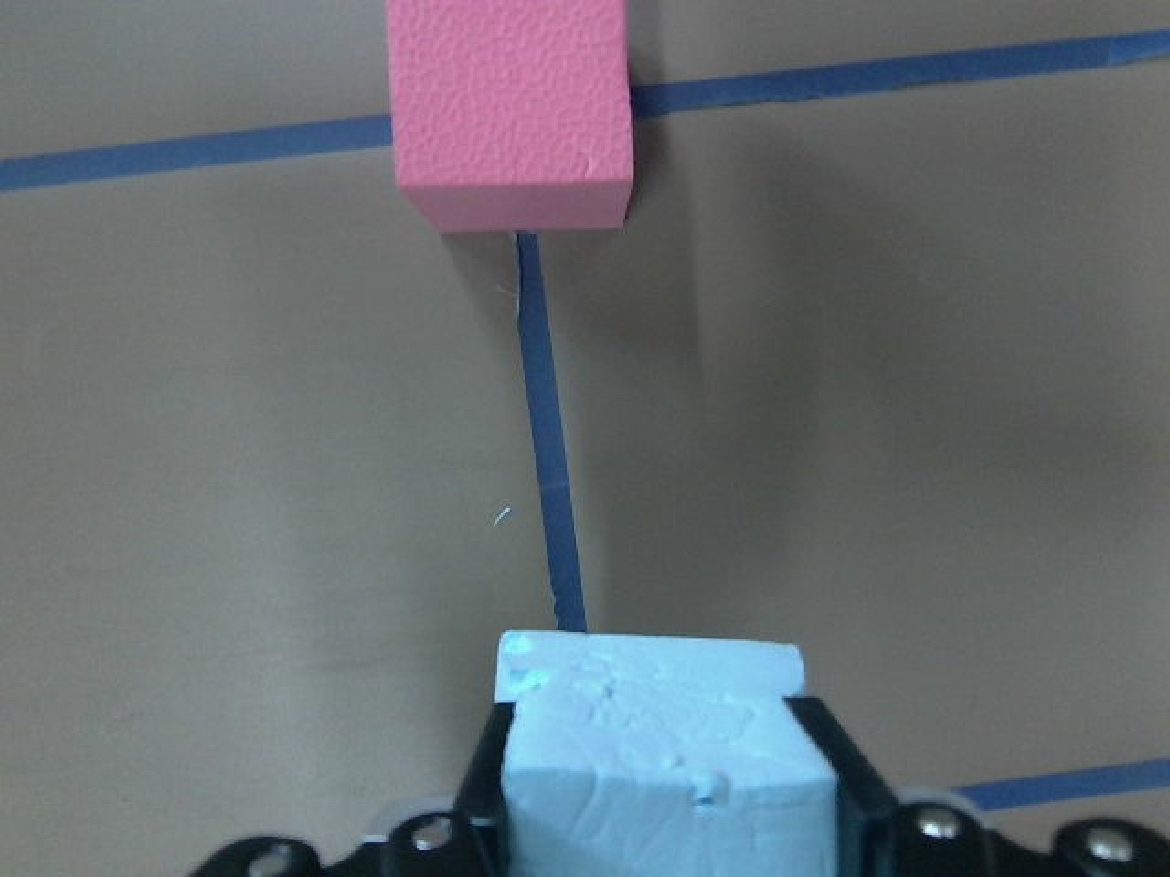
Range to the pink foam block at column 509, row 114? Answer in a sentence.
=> The pink foam block at column 509, row 114 sits about 23.2 centimetres away.
